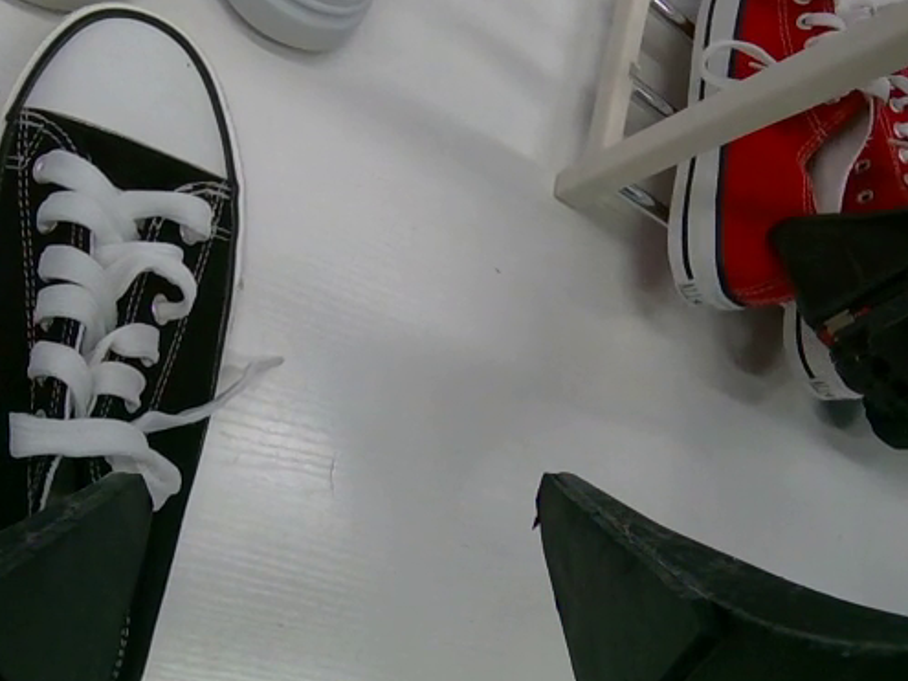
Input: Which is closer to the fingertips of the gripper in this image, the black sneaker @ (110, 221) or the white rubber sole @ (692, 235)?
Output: the black sneaker
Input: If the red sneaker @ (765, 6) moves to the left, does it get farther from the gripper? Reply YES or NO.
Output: NO
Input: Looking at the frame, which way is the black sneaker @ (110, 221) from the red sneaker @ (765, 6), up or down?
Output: down
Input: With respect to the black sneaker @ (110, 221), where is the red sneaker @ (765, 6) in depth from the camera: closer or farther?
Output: farther
